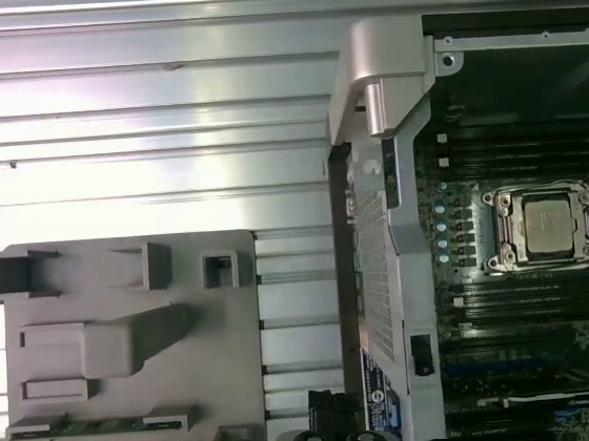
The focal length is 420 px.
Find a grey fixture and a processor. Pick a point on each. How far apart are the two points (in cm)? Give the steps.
Grey fixture: pixel (235, 339), depth ≈ 36.0 cm
Processor: pixel (548, 225), depth ≈ 35.0 cm
Difference across the image ≈ 28.4 cm
Depth difference = 36.0 - 35.0 = 1.0 cm
Distance = √(difference across the image² + depth difference²) = √(28.4² + 1.0²) = 28.4 cm
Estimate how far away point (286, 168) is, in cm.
37.1
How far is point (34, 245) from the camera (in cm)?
35.8
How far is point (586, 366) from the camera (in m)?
0.354
